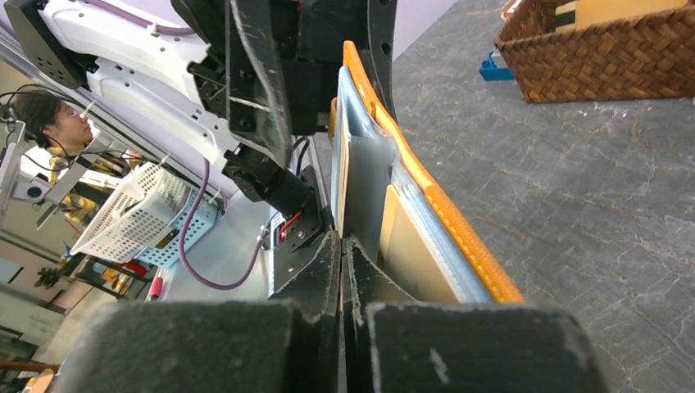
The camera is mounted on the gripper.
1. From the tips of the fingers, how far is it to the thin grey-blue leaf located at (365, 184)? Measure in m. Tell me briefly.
It measures 0.038m.
